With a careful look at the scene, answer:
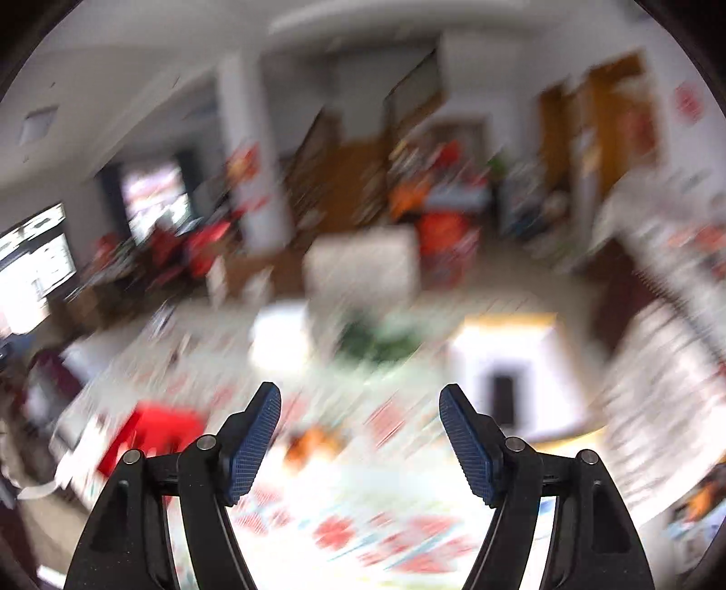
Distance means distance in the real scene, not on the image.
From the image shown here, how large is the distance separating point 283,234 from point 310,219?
2.051 feet

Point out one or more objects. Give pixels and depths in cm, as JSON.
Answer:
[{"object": "fruits", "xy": [313, 443], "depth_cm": 43.4}]

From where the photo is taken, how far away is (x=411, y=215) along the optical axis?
2.620 metres

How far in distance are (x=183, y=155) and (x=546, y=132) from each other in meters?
7.180

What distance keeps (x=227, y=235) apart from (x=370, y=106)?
3.396 meters

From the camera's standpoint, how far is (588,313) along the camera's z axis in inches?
69.54

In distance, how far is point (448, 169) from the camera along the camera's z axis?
2.764 m

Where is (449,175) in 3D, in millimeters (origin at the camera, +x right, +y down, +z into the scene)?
(1047, -1574, 2795)

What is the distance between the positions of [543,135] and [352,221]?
295.2cm

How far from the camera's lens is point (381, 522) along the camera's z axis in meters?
0.304

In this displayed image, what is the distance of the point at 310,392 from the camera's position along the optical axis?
558mm

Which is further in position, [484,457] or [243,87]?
[243,87]

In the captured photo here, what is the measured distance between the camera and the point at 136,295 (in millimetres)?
3104

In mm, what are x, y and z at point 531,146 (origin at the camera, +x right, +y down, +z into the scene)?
(2582, -2490, 3021)

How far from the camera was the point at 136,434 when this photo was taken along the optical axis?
0.462m

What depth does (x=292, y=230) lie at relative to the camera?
3324mm

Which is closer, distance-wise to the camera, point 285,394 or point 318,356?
point 285,394

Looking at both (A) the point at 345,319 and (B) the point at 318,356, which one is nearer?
(B) the point at 318,356
